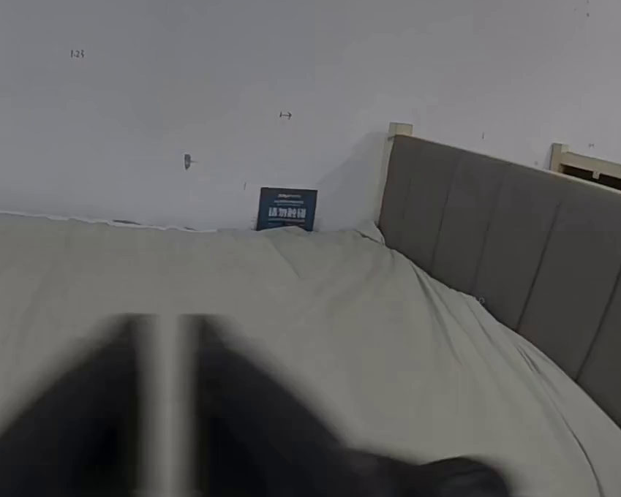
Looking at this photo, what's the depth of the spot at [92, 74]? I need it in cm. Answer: 92.4 cm.
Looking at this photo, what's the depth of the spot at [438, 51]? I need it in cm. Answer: 123.1 cm.
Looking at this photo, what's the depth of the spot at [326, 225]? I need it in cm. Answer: 130.6 cm.
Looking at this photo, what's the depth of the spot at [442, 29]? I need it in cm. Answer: 121.1 cm.
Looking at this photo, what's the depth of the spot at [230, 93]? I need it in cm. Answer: 107.0 cm.
